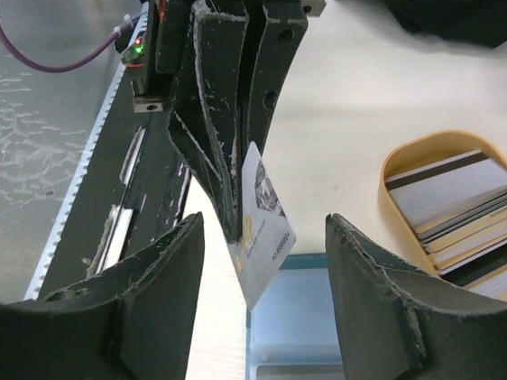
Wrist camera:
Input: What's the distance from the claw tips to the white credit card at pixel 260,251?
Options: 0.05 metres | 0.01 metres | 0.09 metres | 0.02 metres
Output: 0.05 metres
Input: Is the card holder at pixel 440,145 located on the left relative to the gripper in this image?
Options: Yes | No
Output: No
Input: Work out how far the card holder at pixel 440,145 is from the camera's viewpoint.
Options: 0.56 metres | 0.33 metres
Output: 0.33 metres
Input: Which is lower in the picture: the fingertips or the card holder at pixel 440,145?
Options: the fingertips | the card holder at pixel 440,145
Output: the fingertips
